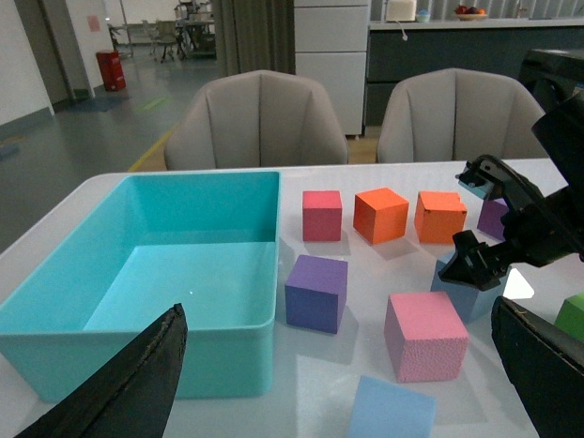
> closer one? the point at (422, 378) / the point at (145, 211)
Use a full sentence.
Of the point at (422, 378) and the point at (145, 211), the lower depth value goes to the point at (422, 378).
> What is the distance between the camera and the point at (415, 342), in mm? Use a full sentence.
In this image, the depth of the point at (415, 342) is roughly 331 mm.
> Quick one: depth of the point at (339, 427), in mm? Use a full sentence.
Relative to the camera, the point at (339, 427) sits at a depth of 328 mm.
> Which is the far one, the point at (363, 184) or the point at (515, 288)? Use a full sentence.
Checking the point at (363, 184) against the point at (515, 288), the farther from the camera turns out to be the point at (363, 184).
> Tell me the distance between the camera and the point at (279, 124). In mm, please. Tell me briefly.
The camera depth at the point at (279, 124) is 1020 mm.
> Taking depth into account, what's the distance between the point at (145, 211) and the point at (339, 427), in mm? Use a full sentence.
As the crow flies, the point at (145, 211) to the point at (339, 427) is 435 mm.
> How far is the point at (515, 288) from the point at (279, 124), in mm? Use a full sentence.
Taking depth into account, the point at (515, 288) and the point at (279, 124) are 722 mm apart.
